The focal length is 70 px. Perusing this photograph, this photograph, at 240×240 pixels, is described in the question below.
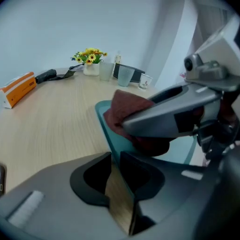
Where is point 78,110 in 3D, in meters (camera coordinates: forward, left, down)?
(0.157, 0.102, -0.023)

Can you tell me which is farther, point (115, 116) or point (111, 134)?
point (111, 134)

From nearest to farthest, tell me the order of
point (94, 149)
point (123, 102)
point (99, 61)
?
1. point (123, 102)
2. point (94, 149)
3. point (99, 61)

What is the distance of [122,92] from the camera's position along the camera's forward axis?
9.4cm

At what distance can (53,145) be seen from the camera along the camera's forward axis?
88 mm

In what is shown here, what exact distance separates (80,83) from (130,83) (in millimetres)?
316

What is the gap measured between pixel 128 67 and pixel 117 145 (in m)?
0.464

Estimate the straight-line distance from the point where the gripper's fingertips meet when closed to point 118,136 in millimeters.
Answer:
34

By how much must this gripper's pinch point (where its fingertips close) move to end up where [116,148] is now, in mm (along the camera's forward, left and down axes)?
(18, 8, 4)

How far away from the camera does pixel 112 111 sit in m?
0.099

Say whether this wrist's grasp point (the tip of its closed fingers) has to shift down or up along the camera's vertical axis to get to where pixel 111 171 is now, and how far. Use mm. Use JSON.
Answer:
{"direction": "down", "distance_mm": 34}

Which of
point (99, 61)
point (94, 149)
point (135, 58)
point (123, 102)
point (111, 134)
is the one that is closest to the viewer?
point (123, 102)

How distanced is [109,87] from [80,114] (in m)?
0.212

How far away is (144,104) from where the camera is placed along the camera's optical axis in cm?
8.4

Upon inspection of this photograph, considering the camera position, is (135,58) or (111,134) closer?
(111,134)

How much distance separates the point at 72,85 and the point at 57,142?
10.17 inches

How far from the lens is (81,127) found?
129 mm

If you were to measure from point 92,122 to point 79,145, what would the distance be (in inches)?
2.28

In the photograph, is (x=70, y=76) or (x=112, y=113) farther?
(x=70, y=76)

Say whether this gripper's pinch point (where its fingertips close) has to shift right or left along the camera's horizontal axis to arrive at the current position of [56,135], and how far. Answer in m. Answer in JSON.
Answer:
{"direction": "left", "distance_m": 0.118}

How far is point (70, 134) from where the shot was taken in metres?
0.113

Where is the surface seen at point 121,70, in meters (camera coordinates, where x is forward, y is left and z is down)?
(0.300, -0.010, -0.239)

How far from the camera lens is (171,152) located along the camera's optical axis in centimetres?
14.3

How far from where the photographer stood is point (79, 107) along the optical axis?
0.166 meters

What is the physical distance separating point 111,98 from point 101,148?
0.583ft

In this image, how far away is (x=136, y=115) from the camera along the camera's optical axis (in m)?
0.081

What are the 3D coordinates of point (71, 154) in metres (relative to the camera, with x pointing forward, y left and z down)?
(0.092, 0.076, 0.054)
